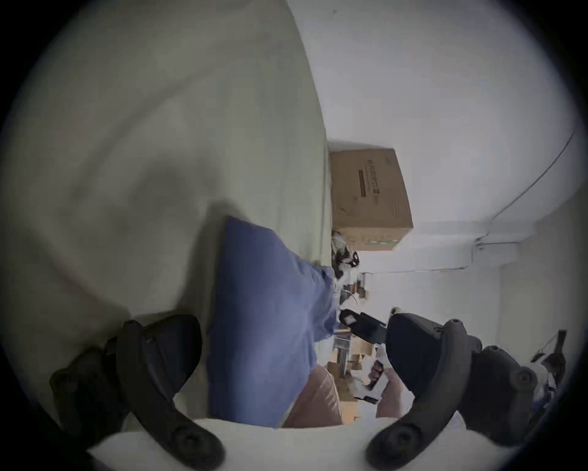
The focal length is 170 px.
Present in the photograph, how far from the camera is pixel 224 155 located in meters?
0.106

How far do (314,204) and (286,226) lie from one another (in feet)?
0.762

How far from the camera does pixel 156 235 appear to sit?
0.204 ft

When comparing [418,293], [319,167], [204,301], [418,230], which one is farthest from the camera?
[418,293]

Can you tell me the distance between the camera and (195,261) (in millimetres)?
86

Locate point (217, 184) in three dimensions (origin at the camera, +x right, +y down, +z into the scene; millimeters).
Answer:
(-49, -34, 102)

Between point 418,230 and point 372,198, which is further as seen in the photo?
point 418,230

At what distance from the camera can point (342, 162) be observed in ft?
3.601

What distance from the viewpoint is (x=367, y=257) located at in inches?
124.60

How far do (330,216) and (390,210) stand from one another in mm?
367

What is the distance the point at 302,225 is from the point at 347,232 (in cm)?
73.7

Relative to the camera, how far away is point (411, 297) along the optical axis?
289.0 cm

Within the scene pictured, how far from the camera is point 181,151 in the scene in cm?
7.1

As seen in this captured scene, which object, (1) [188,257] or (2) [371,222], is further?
(2) [371,222]

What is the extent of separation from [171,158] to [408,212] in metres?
1.086

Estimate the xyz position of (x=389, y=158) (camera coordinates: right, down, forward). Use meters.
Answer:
(0.659, -0.538, 1.015)

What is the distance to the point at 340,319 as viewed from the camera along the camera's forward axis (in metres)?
0.331

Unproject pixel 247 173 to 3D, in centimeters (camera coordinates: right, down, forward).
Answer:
(-3.9, -5.3, 13.6)

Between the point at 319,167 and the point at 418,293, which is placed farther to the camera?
the point at 418,293

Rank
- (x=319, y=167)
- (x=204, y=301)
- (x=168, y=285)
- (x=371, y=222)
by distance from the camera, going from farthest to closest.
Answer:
(x=371, y=222) > (x=319, y=167) > (x=204, y=301) > (x=168, y=285)

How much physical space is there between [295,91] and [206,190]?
341mm

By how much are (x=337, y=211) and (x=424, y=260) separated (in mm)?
3139

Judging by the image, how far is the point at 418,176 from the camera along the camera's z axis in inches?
47.81
